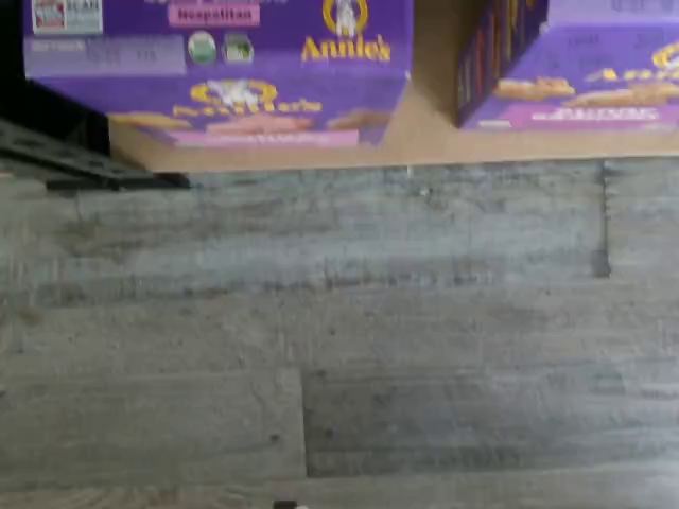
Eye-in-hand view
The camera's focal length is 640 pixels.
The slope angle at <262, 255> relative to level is 0 degrees.
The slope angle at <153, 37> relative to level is 7 degrees.
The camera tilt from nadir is 2 degrees.
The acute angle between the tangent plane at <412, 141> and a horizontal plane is 5 degrees.
